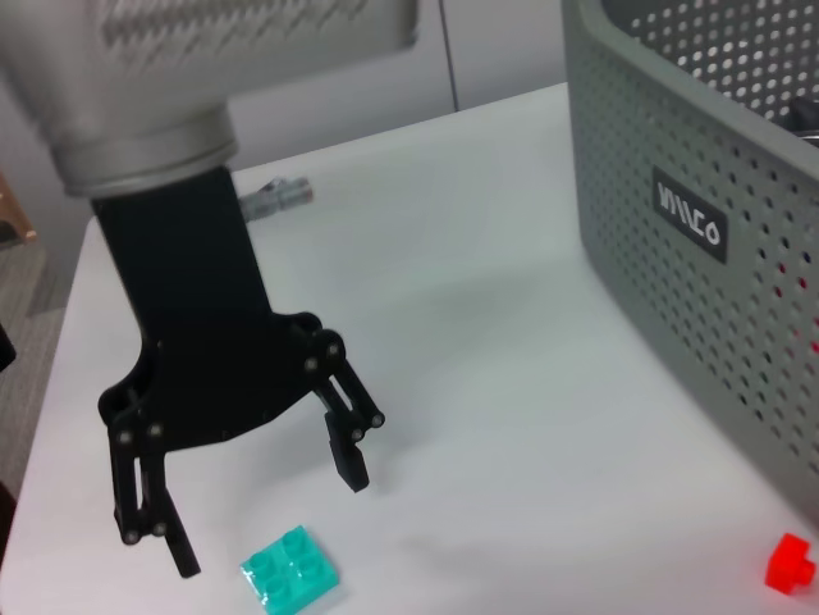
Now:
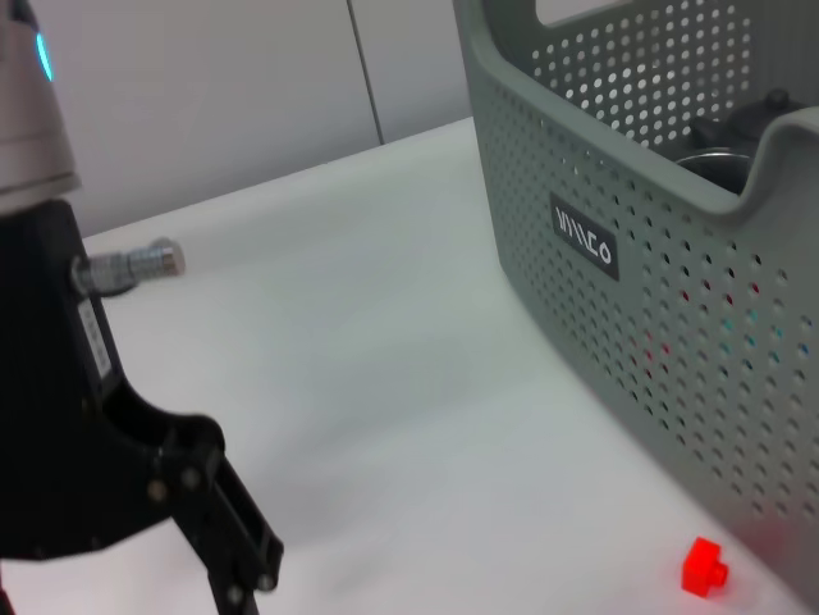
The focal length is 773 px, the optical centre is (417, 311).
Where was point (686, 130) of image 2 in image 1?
[784, 110]
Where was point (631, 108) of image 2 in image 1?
[729, 84]
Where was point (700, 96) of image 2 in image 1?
[802, 76]
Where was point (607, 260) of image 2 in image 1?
[714, 242]
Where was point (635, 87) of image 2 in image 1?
[735, 63]
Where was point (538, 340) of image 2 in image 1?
[618, 319]
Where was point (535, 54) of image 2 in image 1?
[635, 22]
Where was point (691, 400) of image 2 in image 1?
[794, 392]
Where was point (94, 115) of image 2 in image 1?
hidden
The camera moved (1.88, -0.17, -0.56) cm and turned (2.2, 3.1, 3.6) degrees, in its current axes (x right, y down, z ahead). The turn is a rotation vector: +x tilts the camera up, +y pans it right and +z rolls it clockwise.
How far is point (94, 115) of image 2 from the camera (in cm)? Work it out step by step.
Same point in image 1: hidden, so can't triangulate
Depth ≈ 63.0 cm
